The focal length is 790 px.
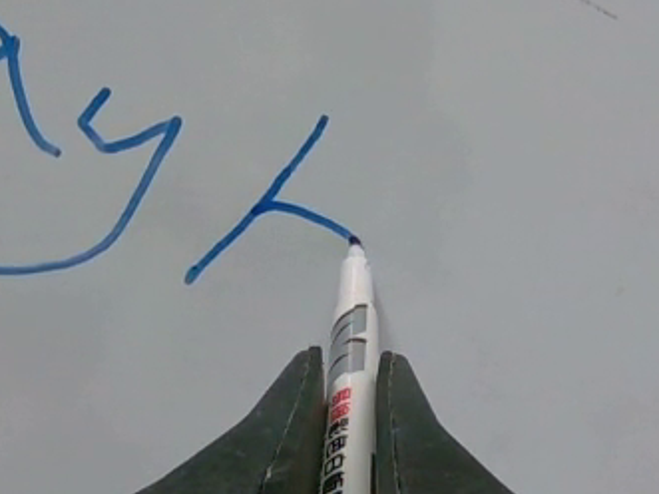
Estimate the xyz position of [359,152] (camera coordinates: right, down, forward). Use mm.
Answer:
(8, -24, 201)

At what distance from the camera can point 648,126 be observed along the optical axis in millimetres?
193

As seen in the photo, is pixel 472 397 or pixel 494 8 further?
pixel 472 397

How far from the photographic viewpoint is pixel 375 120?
19.8cm

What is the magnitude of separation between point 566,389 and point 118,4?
0.15 m

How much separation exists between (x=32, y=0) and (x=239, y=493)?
6.07 inches

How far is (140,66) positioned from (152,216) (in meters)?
0.04

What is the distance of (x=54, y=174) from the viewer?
207 millimetres

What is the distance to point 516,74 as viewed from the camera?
193 mm

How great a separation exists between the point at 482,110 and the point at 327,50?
0.04 metres

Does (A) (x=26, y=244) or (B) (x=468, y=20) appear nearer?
(B) (x=468, y=20)

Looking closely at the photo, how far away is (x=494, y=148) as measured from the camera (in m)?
0.20

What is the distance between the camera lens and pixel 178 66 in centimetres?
19.8

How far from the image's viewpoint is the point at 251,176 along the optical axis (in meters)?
0.20

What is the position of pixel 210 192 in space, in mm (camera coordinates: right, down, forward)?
(-31, -14, 206)

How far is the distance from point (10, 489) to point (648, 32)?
0.695 feet

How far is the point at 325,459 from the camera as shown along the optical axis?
0.400 feet

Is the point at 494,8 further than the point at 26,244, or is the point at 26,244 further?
the point at 26,244

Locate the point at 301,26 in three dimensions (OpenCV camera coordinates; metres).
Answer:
(-0.007, -0.054, 0.194)

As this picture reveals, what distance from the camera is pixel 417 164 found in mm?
200
